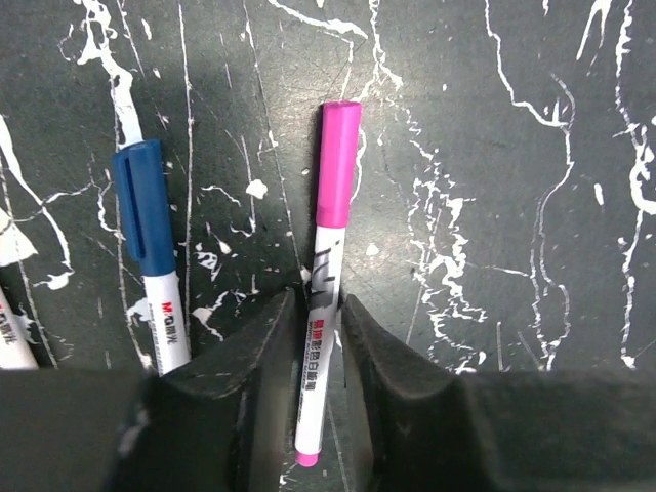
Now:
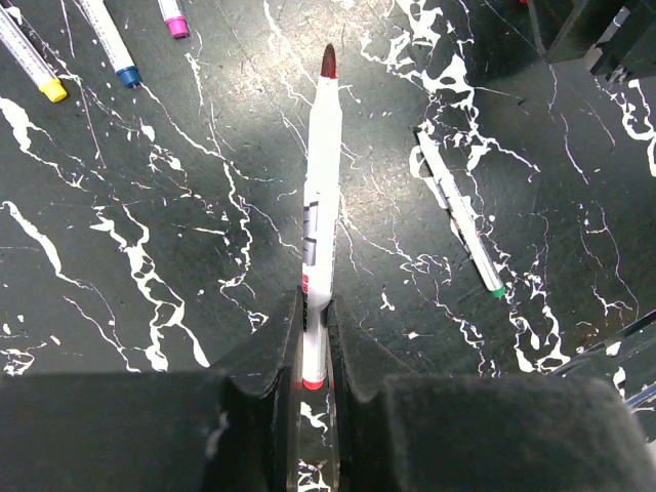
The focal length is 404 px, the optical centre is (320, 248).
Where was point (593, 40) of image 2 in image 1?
out of view
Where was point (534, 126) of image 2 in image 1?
out of view
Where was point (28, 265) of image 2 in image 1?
out of view
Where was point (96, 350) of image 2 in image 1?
out of view
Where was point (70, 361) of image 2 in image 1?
out of view
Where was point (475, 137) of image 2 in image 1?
out of view
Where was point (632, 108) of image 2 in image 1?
out of view
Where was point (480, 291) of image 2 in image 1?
out of view
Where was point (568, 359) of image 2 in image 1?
out of view
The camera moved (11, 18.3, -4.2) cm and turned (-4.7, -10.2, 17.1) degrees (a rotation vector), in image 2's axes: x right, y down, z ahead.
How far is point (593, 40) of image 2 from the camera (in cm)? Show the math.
Same point in image 1: out of view, so can't triangulate
Depth ~ 17.1 cm
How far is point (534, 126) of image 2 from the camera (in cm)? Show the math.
Same point in image 1: out of view, so can't triangulate
Depth ~ 25.6 cm
